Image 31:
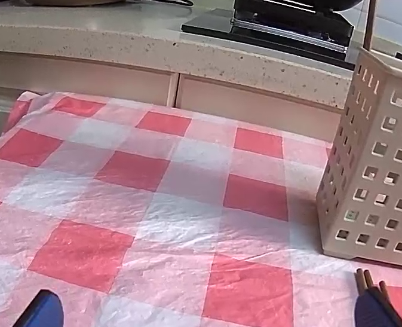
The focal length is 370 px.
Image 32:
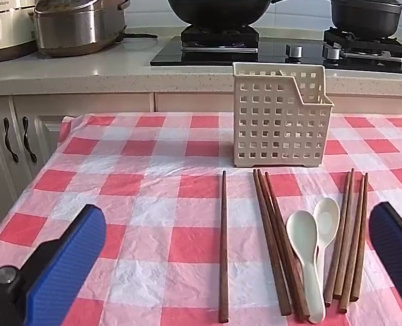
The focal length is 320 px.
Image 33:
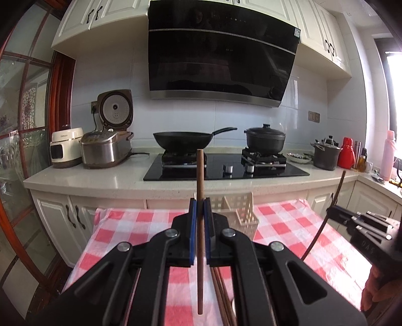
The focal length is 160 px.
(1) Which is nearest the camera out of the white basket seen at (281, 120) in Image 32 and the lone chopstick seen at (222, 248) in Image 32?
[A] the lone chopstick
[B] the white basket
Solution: A
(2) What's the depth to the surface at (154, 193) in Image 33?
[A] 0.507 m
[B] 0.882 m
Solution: A
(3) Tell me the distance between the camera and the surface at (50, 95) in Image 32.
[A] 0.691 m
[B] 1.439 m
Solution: A
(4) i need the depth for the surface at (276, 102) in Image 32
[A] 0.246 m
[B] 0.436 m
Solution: B
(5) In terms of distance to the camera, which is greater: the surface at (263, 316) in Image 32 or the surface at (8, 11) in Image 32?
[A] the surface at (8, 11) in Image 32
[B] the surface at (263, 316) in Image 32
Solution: A
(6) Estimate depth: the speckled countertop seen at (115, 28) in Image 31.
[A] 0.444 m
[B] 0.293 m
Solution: A
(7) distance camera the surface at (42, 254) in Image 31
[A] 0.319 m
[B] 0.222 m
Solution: B
